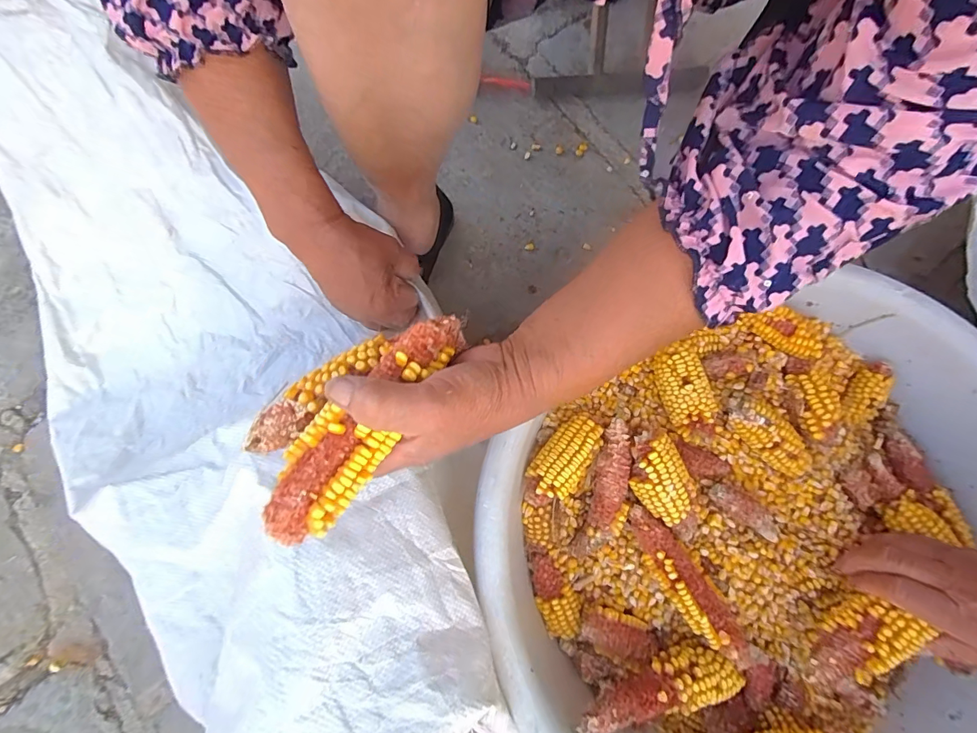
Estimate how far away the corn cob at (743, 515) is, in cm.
37.8
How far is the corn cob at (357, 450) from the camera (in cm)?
24.5
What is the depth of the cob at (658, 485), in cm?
36.4
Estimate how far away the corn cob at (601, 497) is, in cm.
38.4
